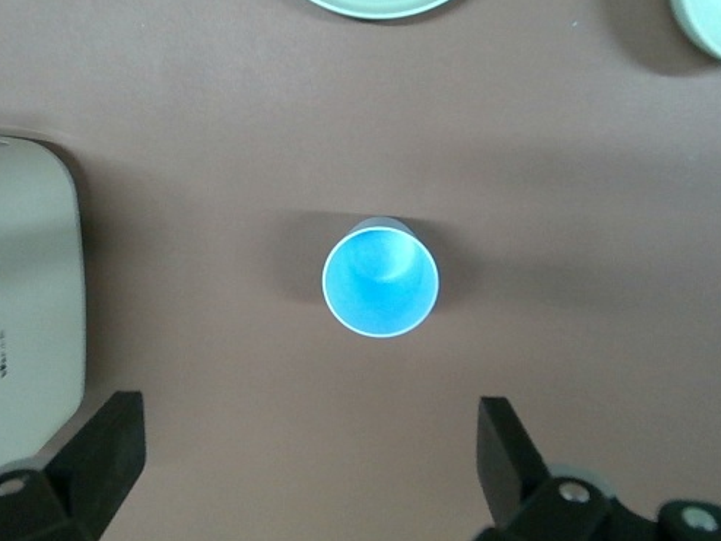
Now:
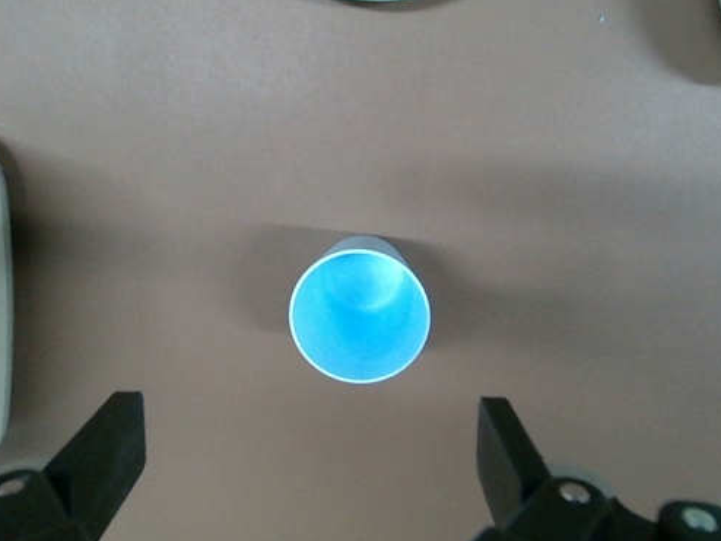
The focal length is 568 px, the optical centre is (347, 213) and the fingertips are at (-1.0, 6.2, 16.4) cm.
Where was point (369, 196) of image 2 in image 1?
[384, 183]
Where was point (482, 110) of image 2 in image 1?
[476, 105]
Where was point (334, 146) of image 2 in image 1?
[352, 142]
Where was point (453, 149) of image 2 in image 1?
[453, 140]
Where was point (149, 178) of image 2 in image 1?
[196, 177]
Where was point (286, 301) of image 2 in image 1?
[318, 275]
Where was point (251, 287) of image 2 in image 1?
[286, 266]
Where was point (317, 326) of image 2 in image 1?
[344, 295]
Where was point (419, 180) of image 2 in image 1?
[425, 167]
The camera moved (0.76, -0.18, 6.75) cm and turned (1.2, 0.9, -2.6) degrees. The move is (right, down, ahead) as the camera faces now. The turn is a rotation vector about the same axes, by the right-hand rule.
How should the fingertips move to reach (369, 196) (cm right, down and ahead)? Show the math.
Same point in image 1: (384, 183)
Lens distortion: small
With the camera's turn undone = (384, 183) rotated by (-1.2, -0.9, 2.6) degrees = (376, 196)
Disparity in x = 376 - 369 = 7 px, too small to triangulate
Depth by eye ≈ 38.1 cm
Right of the camera = (x - centre x) · depth / focal length = (369 - 347) · 38.1 / 568 = 1.5 cm
Down from the camera = (y - centre y) · depth / focal length = (196 - 213) · 38.1 / 568 = -1.1 cm
From the fingertips = (right, down, depth) - fingertips = (1.5, -1.1, 38.1) - (-1.0, 6.2, 16.4) = (2.5, -7.3, 21.7) cm
Between the fingers? no
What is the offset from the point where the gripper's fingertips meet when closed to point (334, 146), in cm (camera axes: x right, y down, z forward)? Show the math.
Same point in image 1: (352, 142)
Lens distortion: small
With the camera's turn undone = (352, 142) rotated by (-1.2, -0.9, 2.6) degrees = (346, 154)
Disparity in x = 346 - 334 = 12 px
Pixels from centre = 346 - 347 = -1 px
Depth = (focal length · move right - pixels from centre · move ahead) / disparity = (568 · 0.76 - (-1) · 6.75) / 12 = (431.68 - (-6.75)) / 12 = 438.43 / 12 = 36.5 cm
Right of the camera = (x - centre x) · depth / focal length = (334 - 347) · 36.5 / 568 = -0.8 cm
Down from the camera = (y - centre y) · depth / focal length = (146 - 213) · 36.5 / 568 = -4.3 cm
From the fingertips = (right, down, depth) - fingertips = (-0.8, -4.3, 36.5) - (-1.0, 6.2, 16.4) = (0.2, -10.5, 20.1) cm
Between the fingers? no
